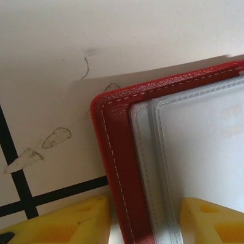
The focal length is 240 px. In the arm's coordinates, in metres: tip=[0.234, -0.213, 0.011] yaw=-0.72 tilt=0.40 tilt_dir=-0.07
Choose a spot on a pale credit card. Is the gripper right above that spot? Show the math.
Pale credit card: pixel (235, 149)
Going straight down, the gripper lands at: (145, 208)
Gap right in the image ≈ 0.035 m
Gap up in the image ≈ 0.022 m
Image right, in the arm's axes = (cos(yaw), sin(yaw)) = (cos(-0.72), sin(-0.72)) = (0.752, -0.659)
Image up, in the arm's axes = (-sin(yaw), cos(yaw)) = (0.659, 0.752)
Move = gap right * image right + gap up * image up = 0.035 * (0.752, -0.659) + 0.022 * (0.659, 0.752) = (0.041, -0.007) m
New position = tip + move = (0.234, -0.213) + (0.041, -0.007) = (0.275, -0.220) m
Distance to move = sqrt(0.041^2 + (-0.007)^2) = 0.042 m
Lined up (within 0.02 m)? 0.042 >= 0.02, so no
